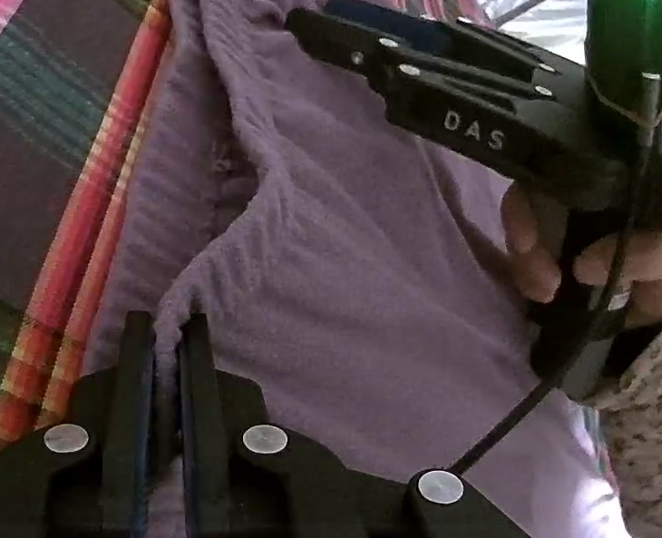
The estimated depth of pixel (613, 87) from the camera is 163 mm.
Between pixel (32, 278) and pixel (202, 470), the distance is 61 mm.
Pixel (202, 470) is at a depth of 78 mm.
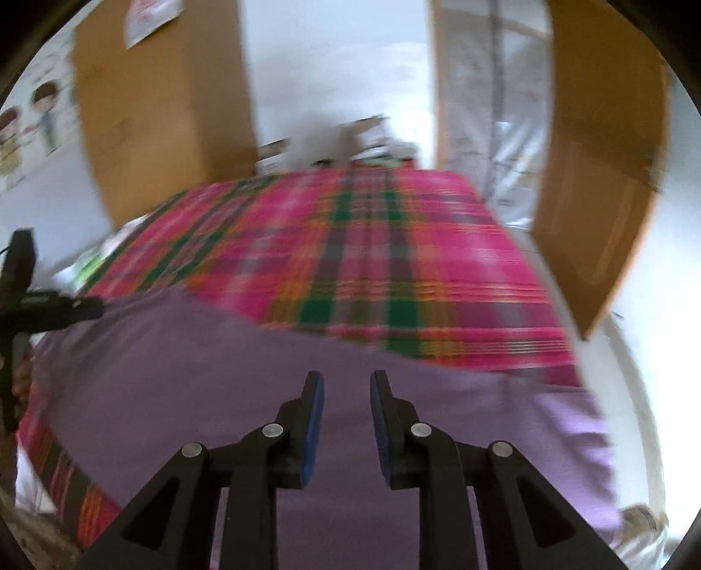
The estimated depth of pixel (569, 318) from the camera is 1058 mm.
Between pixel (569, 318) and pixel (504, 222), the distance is 930 mm.
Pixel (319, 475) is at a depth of 132 mm.
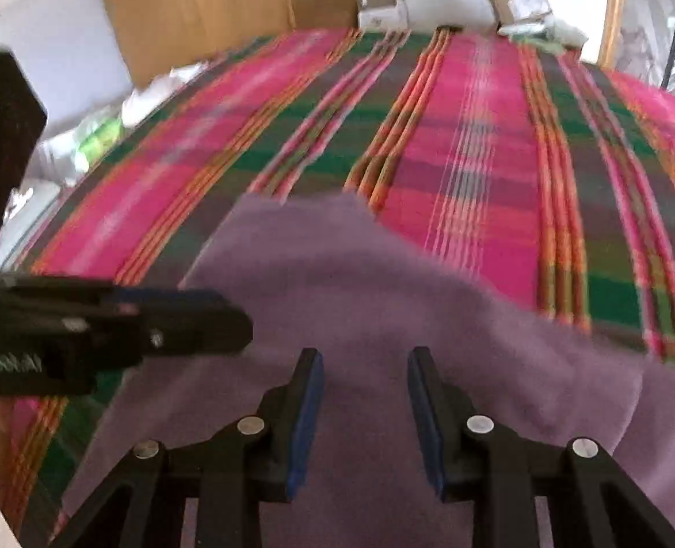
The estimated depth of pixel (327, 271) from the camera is 155 mm.
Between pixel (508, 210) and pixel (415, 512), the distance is 180 mm.
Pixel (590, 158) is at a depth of 225 mm.
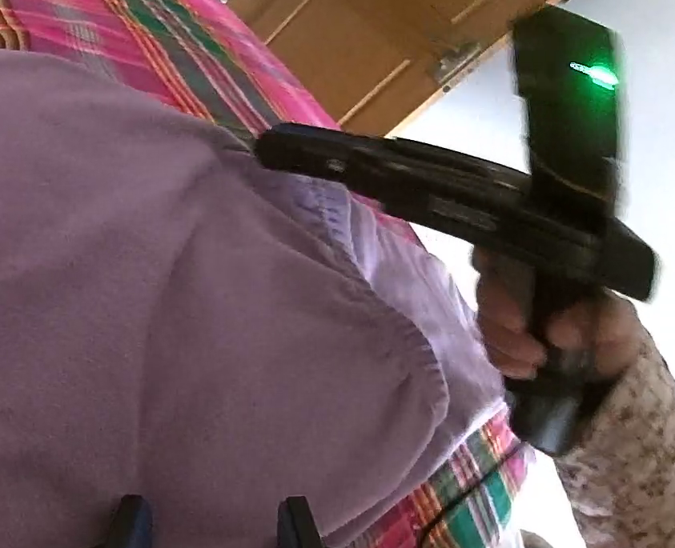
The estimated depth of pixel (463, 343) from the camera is 392 mm.
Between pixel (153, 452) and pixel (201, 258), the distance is 69 mm.
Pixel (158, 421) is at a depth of 120 mm.
